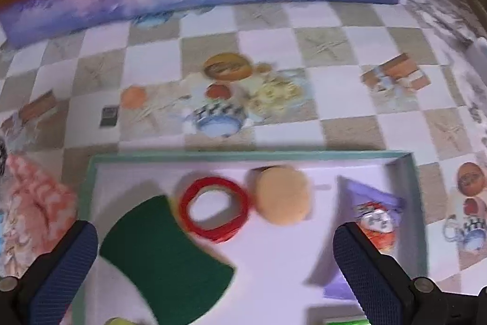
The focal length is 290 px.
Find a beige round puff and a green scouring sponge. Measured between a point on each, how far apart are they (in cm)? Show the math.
Beige round puff: at (282, 190), depth ~ 22.7 cm
Green scouring sponge: at (180, 281), depth ~ 19.2 cm
Gap in the image plane ~ 10.2 cm
Depth gap = 22.7 - 19.2 = 3.5 cm
Total distance = sqrt(gap in the image plane**2 + depth gap**2) = sqrt(10.2**2 + 3.5**2) = 10.8 cm
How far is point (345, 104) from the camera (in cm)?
27.3
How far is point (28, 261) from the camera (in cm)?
19.2
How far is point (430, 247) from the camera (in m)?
0.206
